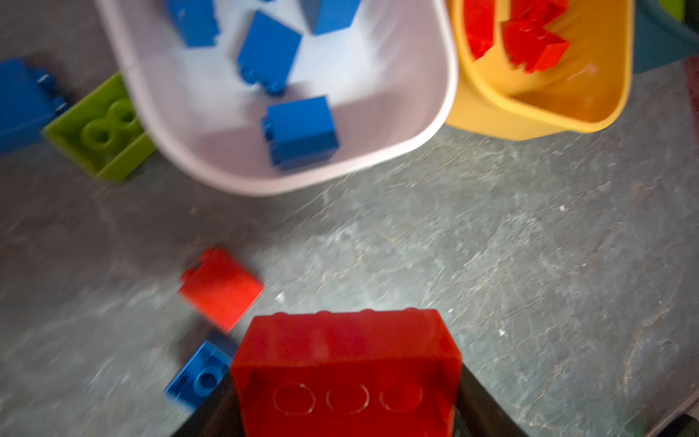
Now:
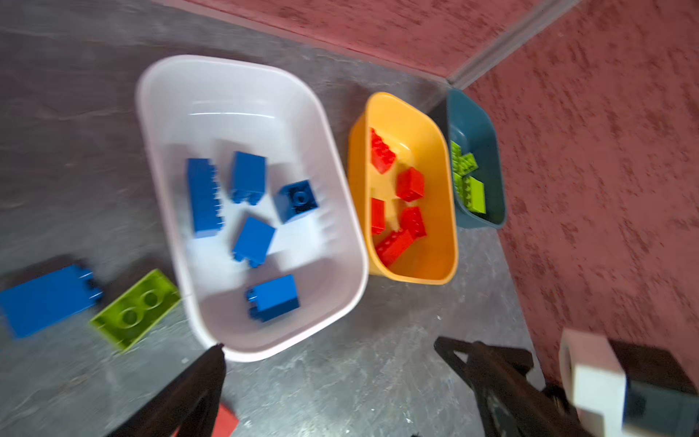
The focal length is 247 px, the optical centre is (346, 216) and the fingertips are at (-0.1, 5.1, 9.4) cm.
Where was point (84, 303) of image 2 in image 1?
[38, 113]
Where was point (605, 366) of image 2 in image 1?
out of view
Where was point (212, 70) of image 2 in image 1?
out of view
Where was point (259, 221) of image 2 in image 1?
[275, 22]
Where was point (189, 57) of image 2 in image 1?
out of view
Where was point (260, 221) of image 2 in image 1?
[277, 23]
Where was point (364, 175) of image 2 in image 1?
out of view
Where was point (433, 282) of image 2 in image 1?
[577, 125]
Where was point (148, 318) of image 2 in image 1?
[125, 139]
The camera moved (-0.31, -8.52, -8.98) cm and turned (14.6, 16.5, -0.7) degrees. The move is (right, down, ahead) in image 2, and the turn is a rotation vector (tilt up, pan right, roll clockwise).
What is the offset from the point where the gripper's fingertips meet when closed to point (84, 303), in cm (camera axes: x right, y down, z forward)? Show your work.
Match in image 1: (38, 113)
Lens distortion: small
Corrected for the turn = (38, 113) rotated by (-14.6, -16.5, 0.7) degrees = (-192, 138)
Shift in x = -192 - 84 = -276 px
Pixels from centre = -192 - 346 = -538 px
Depth = (focal length × move right - pixels from centre × move ahead) / shift = (247 × (-0.31) - (-538) × (-8.98)) / (-276) = (-76.57 - 4831.24) / (-276) = -4907.81 / (-276) = 17.8 cm
Right of the camera ≈ -19.1 cm
Down from the camera ≈ 5.9 cm
From the fingertips = (right, down, depth) - fingertips = (-19.1, 5.9, 17.8) - (-0.1, 5.1, 9.4) = (-19.0, 0.8, 8.4) cm
Would closing now pinch that exact spot? no
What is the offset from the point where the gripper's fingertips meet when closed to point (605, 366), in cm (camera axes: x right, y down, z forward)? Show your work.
Match in image 1: out of view, so can't triangulate
Depth ≈ 13.1 cm
Right of the camera ≈ 13.8 cm
Down from the camera ≈ 7.5 cm
From the fingertips = (right, down, depth) - fingertips = (13.8, 7.5, 13.1) - (-0.1, 5.1, 9.4) = (13.9, 2.4, 3.7) cm
Would closing now pinch that exact spot? no
